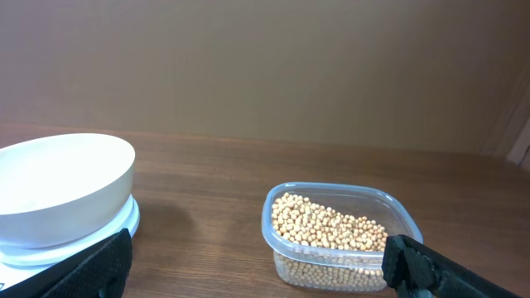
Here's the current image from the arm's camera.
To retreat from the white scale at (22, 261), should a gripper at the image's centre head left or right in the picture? right
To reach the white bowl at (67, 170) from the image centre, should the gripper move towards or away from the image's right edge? away from
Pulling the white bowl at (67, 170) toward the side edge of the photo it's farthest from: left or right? right
